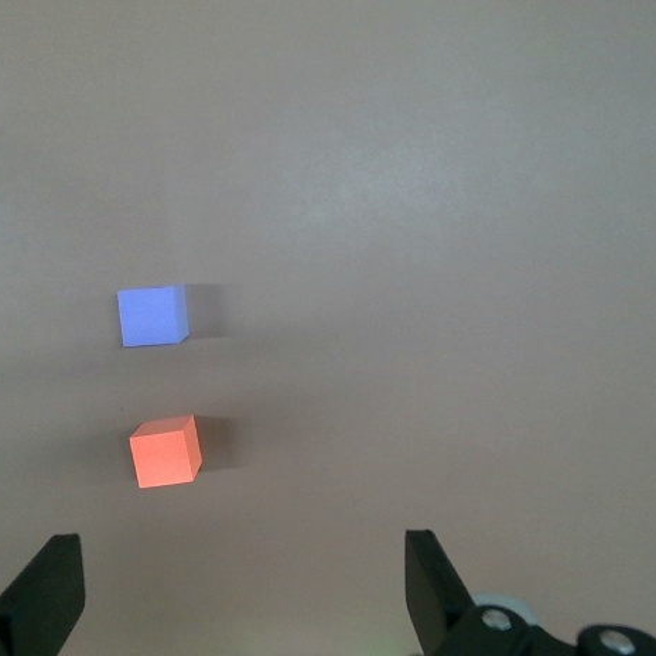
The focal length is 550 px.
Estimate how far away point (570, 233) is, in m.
0.609
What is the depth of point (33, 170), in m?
0.616
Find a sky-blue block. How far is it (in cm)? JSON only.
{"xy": [153, 311], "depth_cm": 57.8}
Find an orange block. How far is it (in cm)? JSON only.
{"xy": [166, 448], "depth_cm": 60.3}
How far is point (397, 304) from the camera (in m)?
0.629
